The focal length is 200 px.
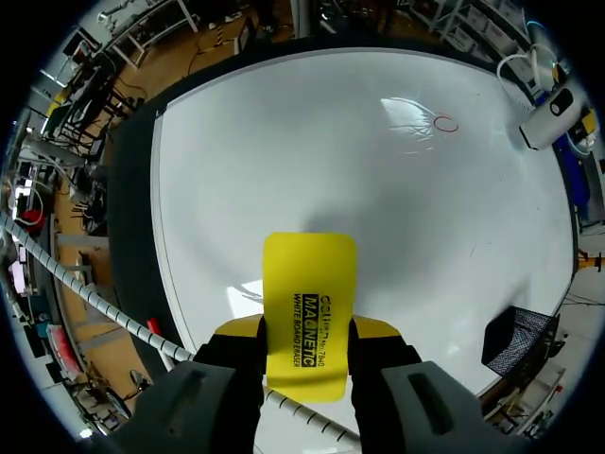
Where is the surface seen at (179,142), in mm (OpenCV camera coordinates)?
(-161, -112, 193)

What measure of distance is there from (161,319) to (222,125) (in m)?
0.246

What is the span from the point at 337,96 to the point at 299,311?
219mm

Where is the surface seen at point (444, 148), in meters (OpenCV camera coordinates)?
(0.160, -0.098, 0.177)

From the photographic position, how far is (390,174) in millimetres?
177

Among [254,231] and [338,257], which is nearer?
[338,257]

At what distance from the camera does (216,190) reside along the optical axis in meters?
0.184

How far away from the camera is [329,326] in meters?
0.093

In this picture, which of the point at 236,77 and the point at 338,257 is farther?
the point at 236,77

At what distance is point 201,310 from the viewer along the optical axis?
0.175 m

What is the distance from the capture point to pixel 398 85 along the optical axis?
0.186 m

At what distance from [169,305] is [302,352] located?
0.181 metres

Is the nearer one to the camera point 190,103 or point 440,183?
point 440,183

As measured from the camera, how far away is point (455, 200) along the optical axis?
0.564ft

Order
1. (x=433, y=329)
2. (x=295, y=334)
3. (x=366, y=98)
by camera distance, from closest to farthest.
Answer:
(x=295, y=334)
(x=433, y=329)
(x=366, y=98)

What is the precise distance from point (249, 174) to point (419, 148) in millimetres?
181

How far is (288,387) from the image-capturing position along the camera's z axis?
0.087 m

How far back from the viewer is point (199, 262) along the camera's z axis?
17.9 cm

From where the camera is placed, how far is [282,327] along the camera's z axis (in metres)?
0.092

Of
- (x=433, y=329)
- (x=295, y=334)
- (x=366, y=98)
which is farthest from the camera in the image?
(x=366, y=98)

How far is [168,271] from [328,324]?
0.187 meters

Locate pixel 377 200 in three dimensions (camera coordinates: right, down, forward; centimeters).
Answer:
(6.5, -2.9, 17.6)

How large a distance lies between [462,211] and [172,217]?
322 millimetres
